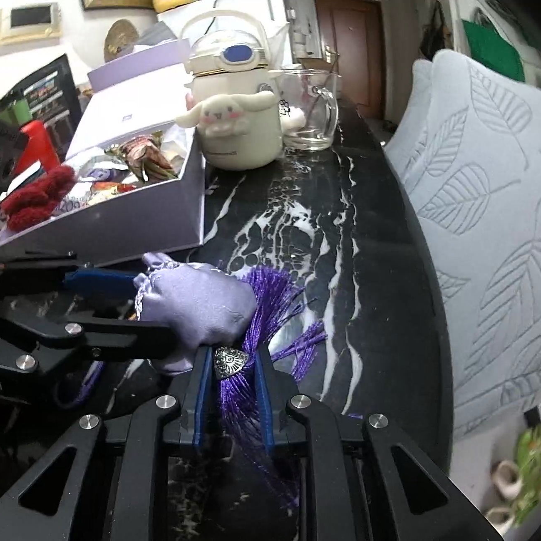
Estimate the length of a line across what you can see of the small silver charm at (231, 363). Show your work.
Physical size ≈ 1.3 cm
Edges: (228, 347), (234, 374)
Size in pixels = √((234 − 228)² + (374 − 347)²) = 28 px
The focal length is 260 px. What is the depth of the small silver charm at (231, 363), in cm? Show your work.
Depth = focal length × physical size ÷ size in pixels = 260 × 1.3 ÷ 28 = 12.1 cm
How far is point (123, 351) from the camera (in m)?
0.096
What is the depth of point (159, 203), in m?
0.165
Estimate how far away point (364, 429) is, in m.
0.063
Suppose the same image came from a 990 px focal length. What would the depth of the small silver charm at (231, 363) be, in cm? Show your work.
Depth = focal length × physical size ÷ size in pixels = 990 × 1.3 ÷ 28 = 46.0 cm
